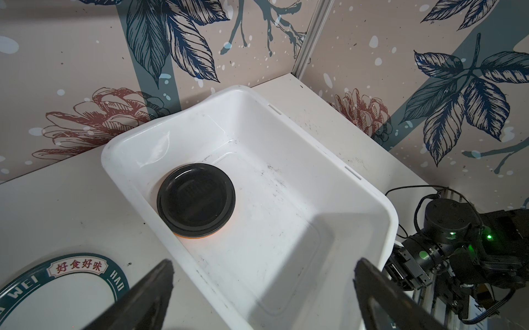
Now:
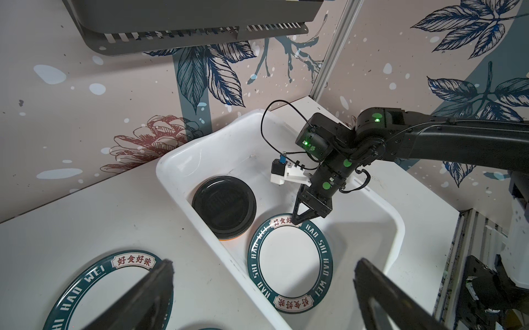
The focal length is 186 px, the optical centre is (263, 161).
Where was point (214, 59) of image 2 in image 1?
[176, 18]
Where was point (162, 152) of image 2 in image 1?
[117, 134]
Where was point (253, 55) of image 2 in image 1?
[225, 18]
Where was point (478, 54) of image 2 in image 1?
[468, 24]
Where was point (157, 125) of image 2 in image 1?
[107, 100]
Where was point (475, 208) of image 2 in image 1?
[451, 187]
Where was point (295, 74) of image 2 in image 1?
[276, 46]
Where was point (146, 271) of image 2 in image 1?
[96, 276]
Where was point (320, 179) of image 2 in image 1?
moved
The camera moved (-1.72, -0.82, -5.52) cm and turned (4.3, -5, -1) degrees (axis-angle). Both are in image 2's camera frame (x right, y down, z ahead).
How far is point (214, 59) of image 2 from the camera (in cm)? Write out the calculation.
In image 1: (176, 18)
Lens distortion: small, but non-square pixels can throw off triangulation
Depth by eye ~ 48.5 cm
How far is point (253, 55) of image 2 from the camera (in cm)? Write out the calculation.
In image 1: (225, 18)
Lens distortion: small, but non-square pixels can throw off triangulation
Depth by eye ~ 56.1 cm
